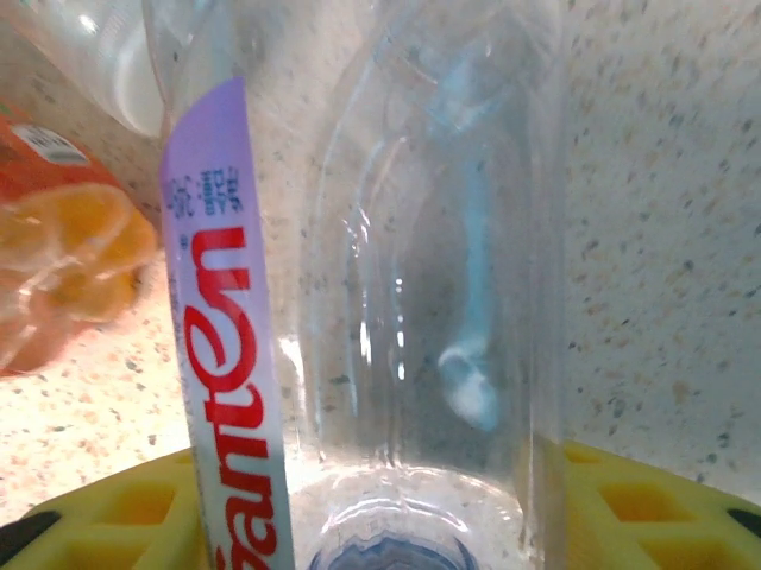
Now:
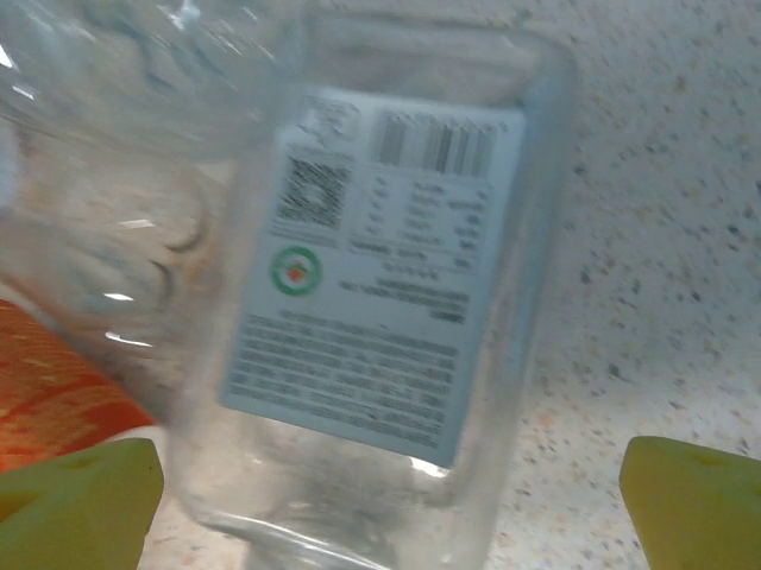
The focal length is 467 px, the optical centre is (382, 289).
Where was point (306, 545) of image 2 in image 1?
out of view
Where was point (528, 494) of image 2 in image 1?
out of view
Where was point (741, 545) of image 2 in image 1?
on the gripper
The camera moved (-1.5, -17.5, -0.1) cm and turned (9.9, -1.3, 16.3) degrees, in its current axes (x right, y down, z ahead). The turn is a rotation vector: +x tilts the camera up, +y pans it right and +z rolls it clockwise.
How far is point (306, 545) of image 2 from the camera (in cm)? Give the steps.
Same point in image 1: out of view, so can't triangulate
Depth: about 15.8 cm
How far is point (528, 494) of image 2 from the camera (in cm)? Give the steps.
Same point in image 1: out of view, so can't triangulate
Depth: about 14.8 cm
